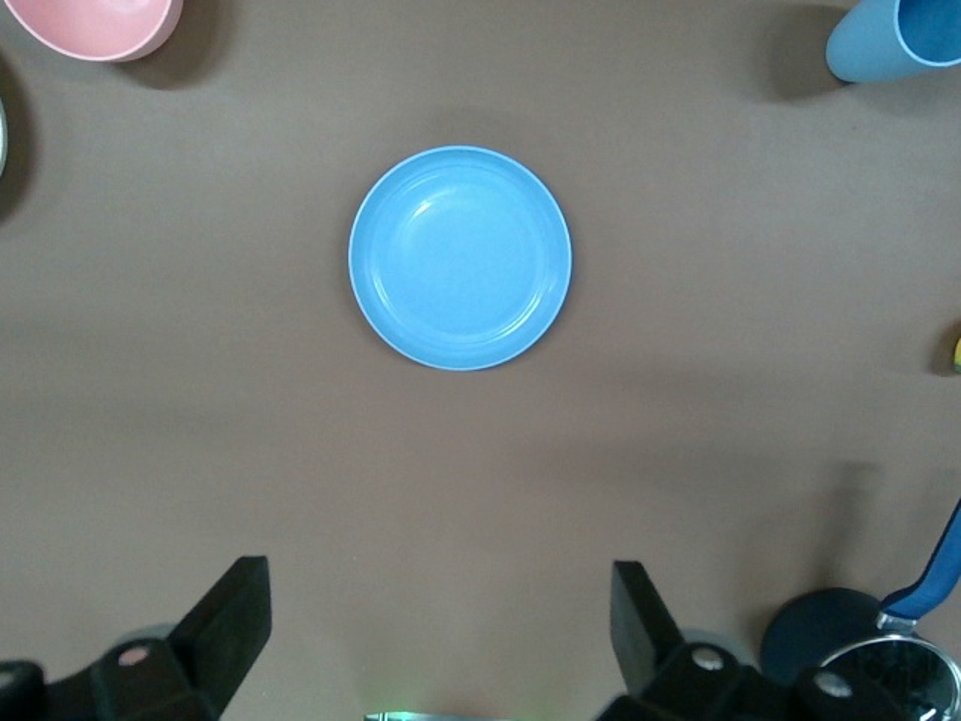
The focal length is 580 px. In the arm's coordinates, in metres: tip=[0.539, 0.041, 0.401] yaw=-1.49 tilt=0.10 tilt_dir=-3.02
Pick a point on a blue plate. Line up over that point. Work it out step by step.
Blue plate: pixel (458, 239)
Going straight down, the gripper lands at: (466, 337)
Offset right in the image ~ -0.005 m
Offset up in the image ~ 0.091 m
Image right, in the arm's axes = (cos(yaw), sin(yaw)) = (cos(-1.49), sin(-1.49)) = (0.081, -0.997)
Image up, in the arm's axes = (-sin(yaw), cos(yaw)) = (0.997, 0.081)
Move = offset right * image right + offset up * image up = -0.005 * (0.081, -0.997) + 0.091 * (0.997, 0.081) = (0.090, 0.012) m
New position = tip + move = (0.539, 0.041) + (0.090, 0.012) = (0.629, 0.053) m
Distance to move = sqrt(0.090**2 + 0.012**2) = 0.091 m
Lined up to begin with (within 0.02 m)? 0.091 >= 0.02, so no
